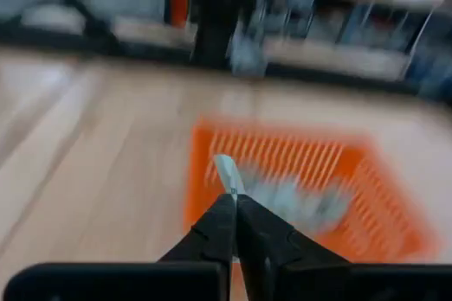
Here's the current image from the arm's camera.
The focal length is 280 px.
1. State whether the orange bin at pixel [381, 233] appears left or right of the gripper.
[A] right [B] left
[A] right
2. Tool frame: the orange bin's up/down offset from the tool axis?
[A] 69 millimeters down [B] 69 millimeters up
[A] 69 millimeters down
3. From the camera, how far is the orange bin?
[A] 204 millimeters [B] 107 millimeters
[A] 204 millimeters
